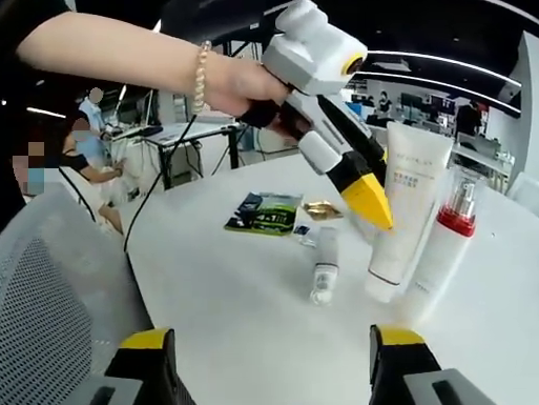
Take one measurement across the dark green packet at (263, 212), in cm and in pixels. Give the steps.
Actual size ≈ 11.7 cm
Opposite edges: (236, 210), (296, 216)
Size in pixels = √((296 - 236)² + (216 - 210)²) = 60 px
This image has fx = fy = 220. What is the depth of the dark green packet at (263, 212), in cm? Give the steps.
Distance = focal length · actual size / size in pixels = 220 · 11.7 / 60 = 42.9 cm
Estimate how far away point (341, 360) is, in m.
0.177
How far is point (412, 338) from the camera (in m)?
0.086
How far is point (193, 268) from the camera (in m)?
0.292
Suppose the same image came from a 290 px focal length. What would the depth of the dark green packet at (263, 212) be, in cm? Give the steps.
Distance = focal length · actual size / size in pixels = 290 · 11.7 / 60 = 56.5 cm
